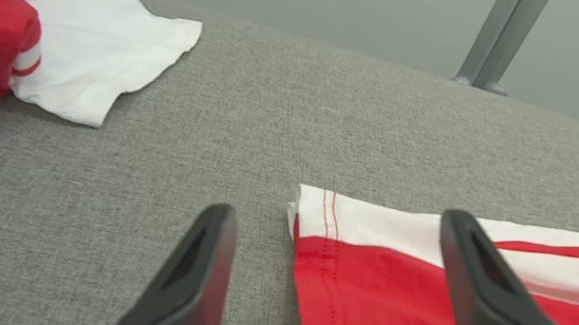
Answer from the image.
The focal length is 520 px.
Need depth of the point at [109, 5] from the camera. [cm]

That's 30.5 cm.

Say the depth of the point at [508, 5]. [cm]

The point at [508, 5] sits about 66.8 cm away.

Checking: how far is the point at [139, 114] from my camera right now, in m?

It's about 0.256 m away.

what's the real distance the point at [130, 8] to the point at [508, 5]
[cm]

About 53.0 cm, straight-line.

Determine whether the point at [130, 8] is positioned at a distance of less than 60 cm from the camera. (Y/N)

Y

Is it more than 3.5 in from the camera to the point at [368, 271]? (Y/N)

Y

